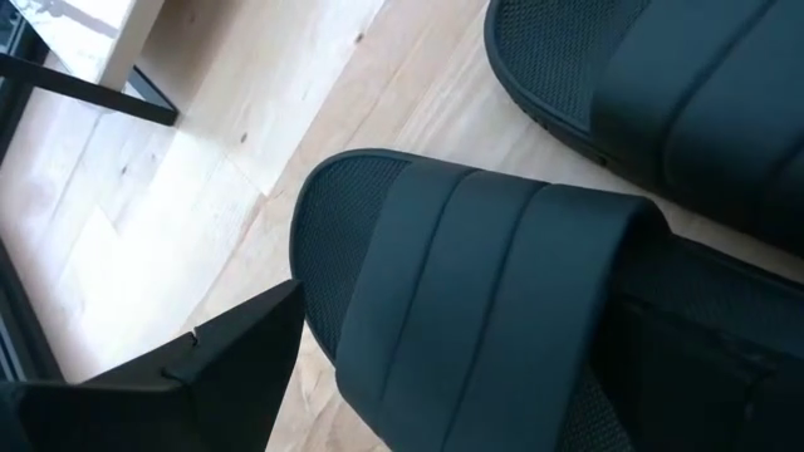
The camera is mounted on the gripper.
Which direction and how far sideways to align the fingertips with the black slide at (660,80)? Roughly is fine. Roughly 5cm to the right for the black slide at (660,80).
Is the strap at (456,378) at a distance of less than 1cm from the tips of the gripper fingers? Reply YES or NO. NO
